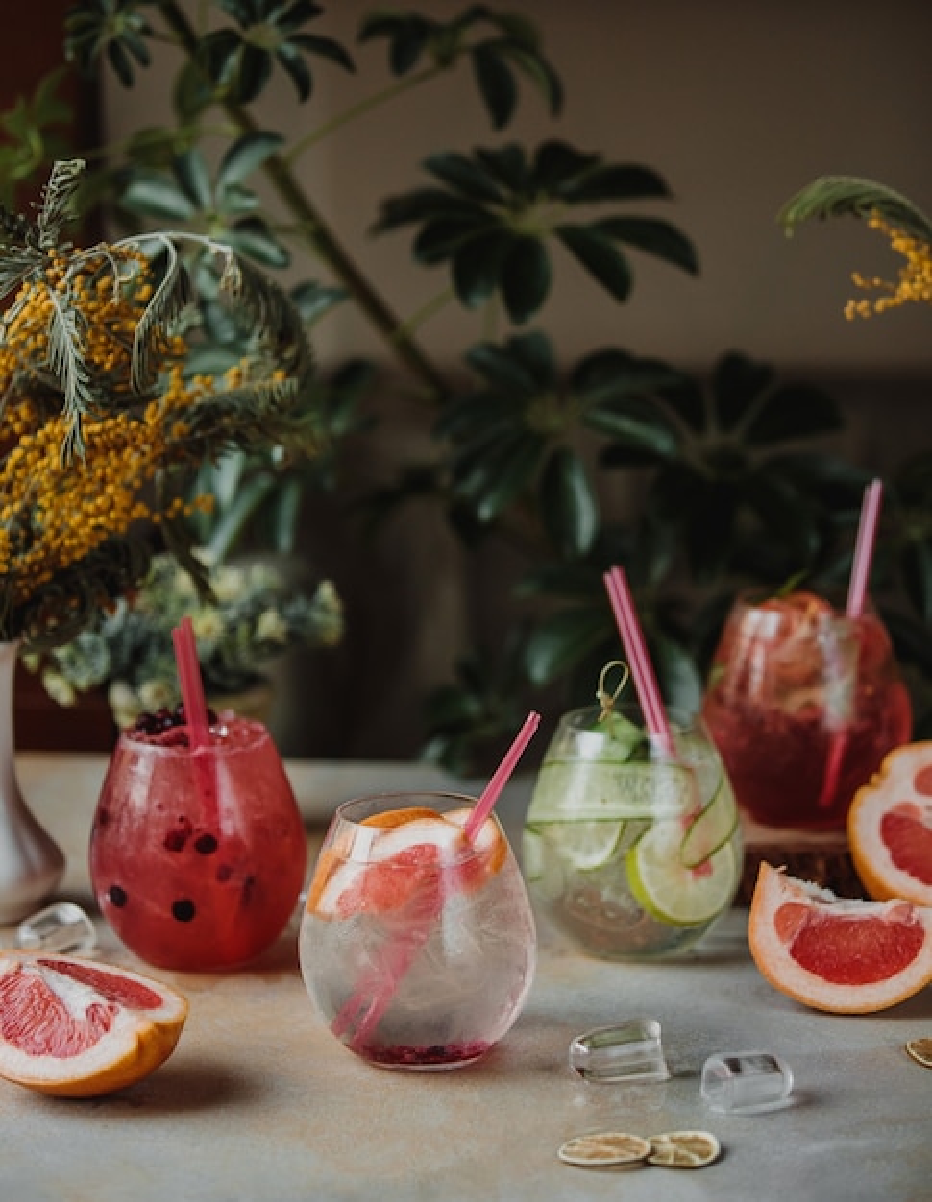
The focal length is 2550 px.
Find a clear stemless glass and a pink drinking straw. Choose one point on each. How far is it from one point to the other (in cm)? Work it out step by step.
Clear stemless glass: pixel (417, 932), depth ≈ 100.2 cm
Pink drinking straw: pixel (423, 922), depth ≈ 100.4 cm
Difference in the image plane ≈ 0.4 cm
Depth difference = 100.4 - 100.2 = 0.2 cm
Distance = sqrt(difference in the image plane^2 + depth difference^2) = sqrt(0.4^2 + 0.2^2) = 0.4 cm
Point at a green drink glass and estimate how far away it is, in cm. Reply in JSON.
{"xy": [631, 834], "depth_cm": 110.2}
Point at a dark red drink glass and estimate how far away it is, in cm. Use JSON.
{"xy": [198, 845], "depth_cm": 109.8}
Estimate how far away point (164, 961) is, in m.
1.12
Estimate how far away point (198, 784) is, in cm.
110.2
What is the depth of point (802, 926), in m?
1.09
